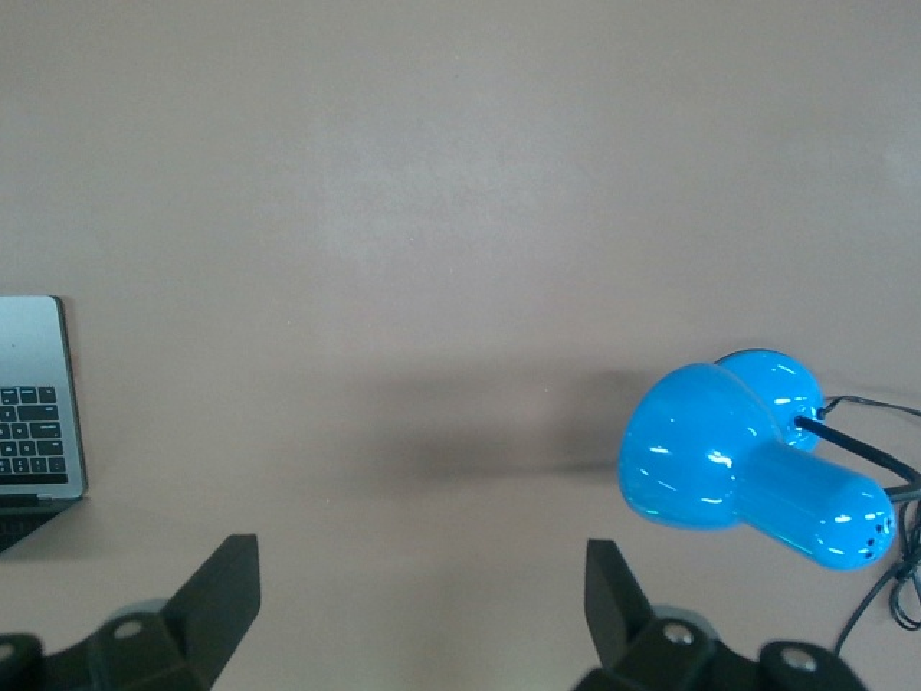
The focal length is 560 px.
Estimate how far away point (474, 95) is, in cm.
52.4
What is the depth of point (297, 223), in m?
0.542
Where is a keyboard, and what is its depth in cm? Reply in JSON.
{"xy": [30, 423], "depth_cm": 56.3}
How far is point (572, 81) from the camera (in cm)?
52.1
